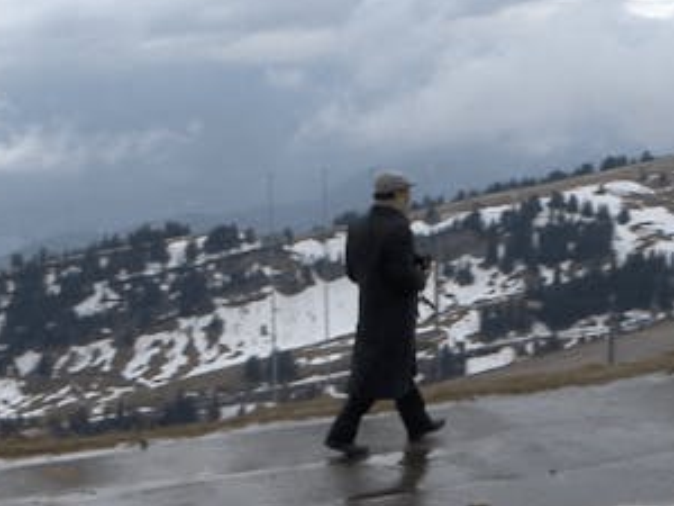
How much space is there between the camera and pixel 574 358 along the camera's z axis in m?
77.3

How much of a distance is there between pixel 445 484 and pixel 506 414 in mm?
2759

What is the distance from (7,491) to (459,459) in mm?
3292

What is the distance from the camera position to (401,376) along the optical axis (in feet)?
39.5

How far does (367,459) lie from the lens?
39.1 feet

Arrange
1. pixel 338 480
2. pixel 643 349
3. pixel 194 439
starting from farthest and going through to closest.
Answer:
1. pixel 643 349
2. pixel 194 439
3. pixel 338 480

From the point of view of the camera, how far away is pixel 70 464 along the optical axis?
12566mm

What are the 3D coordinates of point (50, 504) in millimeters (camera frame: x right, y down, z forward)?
(-1972, 1735, 11029)

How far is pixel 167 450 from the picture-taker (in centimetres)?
1289

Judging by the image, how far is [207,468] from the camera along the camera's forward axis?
12.0m

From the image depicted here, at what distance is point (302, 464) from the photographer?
11.9 m

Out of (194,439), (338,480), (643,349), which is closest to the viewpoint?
(338,480)

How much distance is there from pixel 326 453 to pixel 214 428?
2.01 meters

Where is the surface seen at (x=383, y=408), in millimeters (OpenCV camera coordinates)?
(428, 1437, 14697)

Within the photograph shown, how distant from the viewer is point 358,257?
472 inches

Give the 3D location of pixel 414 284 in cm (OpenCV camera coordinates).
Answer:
(58, 24, 1189)

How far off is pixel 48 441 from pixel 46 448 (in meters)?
0.48

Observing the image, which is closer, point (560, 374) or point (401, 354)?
point (401, 354)

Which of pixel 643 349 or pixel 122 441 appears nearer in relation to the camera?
pixel 122 441

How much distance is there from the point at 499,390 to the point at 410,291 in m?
3.19

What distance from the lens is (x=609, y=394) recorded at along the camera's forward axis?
14.4 m

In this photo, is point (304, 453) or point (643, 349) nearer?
point (304, 453)

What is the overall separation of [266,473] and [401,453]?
3.62 feet
